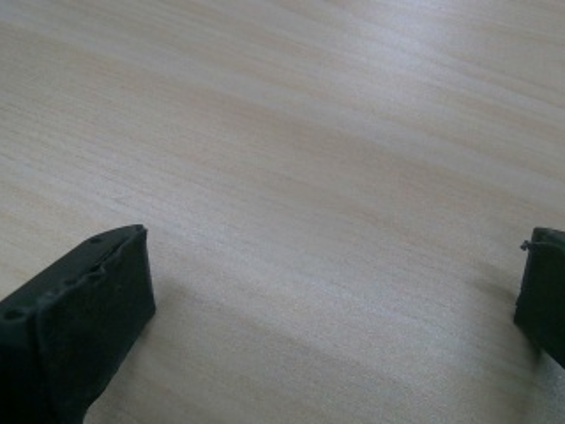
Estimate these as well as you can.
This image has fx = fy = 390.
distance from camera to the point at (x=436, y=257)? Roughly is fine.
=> 0.10 metres
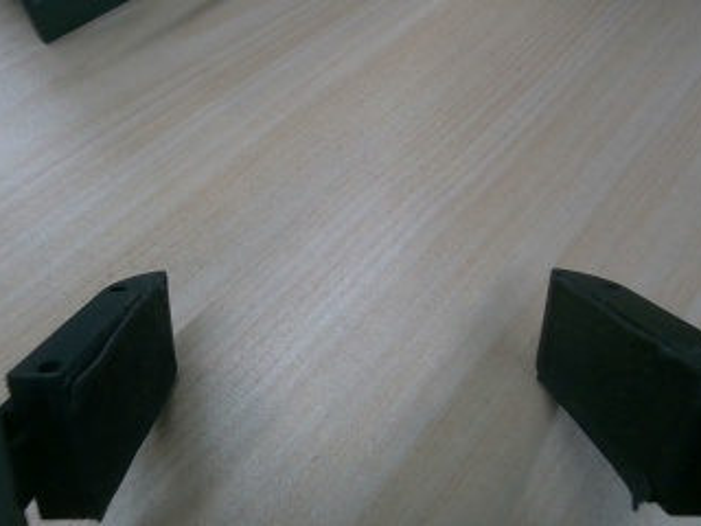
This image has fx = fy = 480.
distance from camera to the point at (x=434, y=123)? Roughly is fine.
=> 0.14 metres
